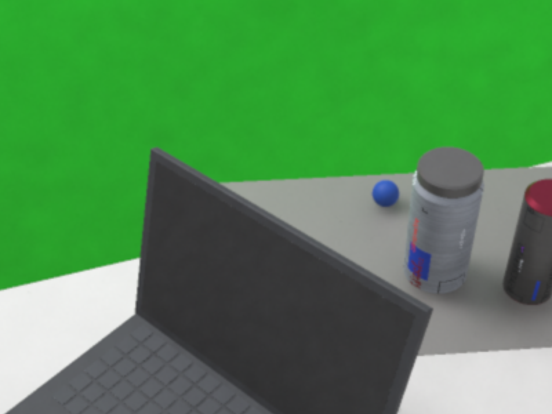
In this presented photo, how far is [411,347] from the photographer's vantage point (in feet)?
1.917

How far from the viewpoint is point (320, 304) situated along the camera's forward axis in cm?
63.4

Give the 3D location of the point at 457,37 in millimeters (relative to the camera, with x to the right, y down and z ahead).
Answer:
(291, -270, 1270)

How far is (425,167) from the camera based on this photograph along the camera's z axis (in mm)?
745

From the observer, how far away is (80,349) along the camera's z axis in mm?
791

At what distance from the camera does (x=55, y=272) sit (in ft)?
4.409

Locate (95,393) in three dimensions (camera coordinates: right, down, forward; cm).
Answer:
(-16.8, 17.4, 73.5)

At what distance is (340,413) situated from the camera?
0.652m

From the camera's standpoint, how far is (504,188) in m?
0.945

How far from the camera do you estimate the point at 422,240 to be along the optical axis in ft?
2.547

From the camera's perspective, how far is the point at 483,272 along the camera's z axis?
2.767 feet
